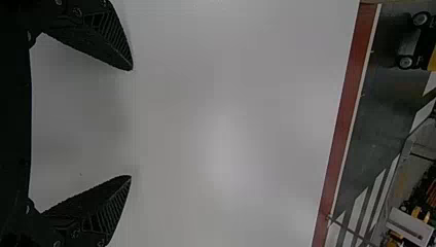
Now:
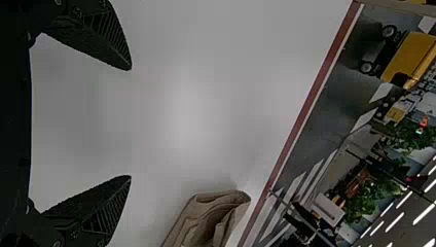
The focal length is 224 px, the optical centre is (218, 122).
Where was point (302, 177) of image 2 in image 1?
[365, 195]
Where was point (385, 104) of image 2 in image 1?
out of view
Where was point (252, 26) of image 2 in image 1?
[233, 135]
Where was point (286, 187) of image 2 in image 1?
[348, 210]
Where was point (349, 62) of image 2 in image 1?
[383, 61]
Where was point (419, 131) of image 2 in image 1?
out of view
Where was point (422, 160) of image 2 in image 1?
out of view
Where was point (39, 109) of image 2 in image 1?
out of view
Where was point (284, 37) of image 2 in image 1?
[277, 122]
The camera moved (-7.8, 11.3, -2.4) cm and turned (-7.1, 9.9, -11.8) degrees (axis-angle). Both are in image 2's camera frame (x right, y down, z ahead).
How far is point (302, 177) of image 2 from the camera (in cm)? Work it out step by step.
In image 1: (365, 195)
Lens distortion: small
Corrected for the turn = (365, 195) rotated by (7.1, -9.9, 11.8) degrees = (298, 182)
Parallax in y = 182 - 177 = 5 px, too small to triangulate
Depth ≈ 487.3 cm
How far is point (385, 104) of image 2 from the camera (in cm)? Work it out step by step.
In image 1: out of view, so can't triangulate
Depth ≈ 738.6 cm
